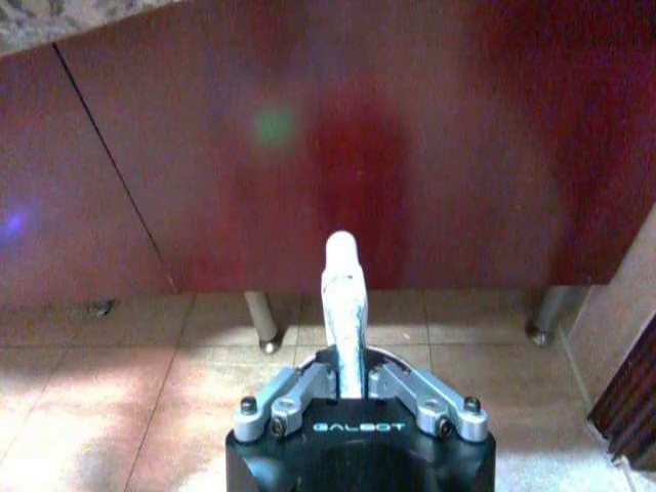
Query: Find the distance between the spot at [202, 259] and the camera. Give it in cm.
Result: Approx. 55.5 centimetres.
Query: Distance of the spot at [182, 238] from the lens? Give it in cm.
Result: Approx. 53.3 centimetres.
Query: Compute the norm of the vector from the spot at [222, 146] to the spot at [146, 160]. Give it in cm.
Result: Approx. 11.5 centimetres.
Query: distance from camera to the spot at [146, 160]? Give it in cm.
Result: Approx. 46.3 centimetres.
Query: I want to know how far the spot at [222, 146] is from the camera. Give it in cm.
Result: Approx. 44.5 centimetres.
